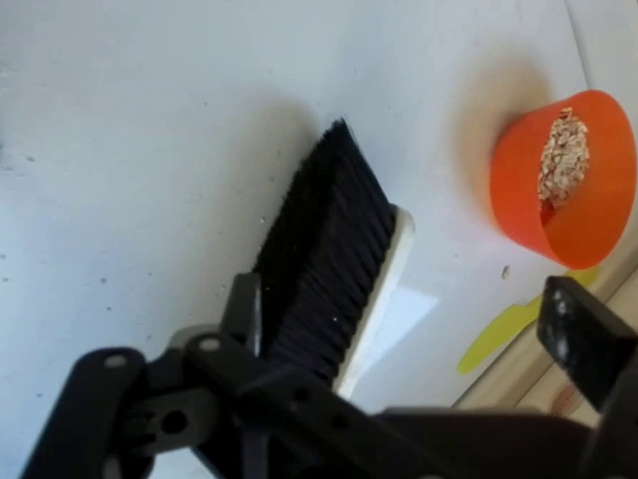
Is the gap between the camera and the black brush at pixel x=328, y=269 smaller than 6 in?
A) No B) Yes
A
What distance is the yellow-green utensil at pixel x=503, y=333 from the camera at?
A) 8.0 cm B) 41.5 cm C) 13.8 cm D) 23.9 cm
B
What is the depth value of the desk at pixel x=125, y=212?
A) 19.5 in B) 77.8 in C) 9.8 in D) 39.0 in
C
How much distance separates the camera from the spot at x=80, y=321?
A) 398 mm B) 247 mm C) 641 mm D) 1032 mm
B
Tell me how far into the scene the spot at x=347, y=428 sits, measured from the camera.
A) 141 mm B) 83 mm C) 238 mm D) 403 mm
B
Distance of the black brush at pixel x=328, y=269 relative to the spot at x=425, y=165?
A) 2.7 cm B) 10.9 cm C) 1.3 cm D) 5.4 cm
B
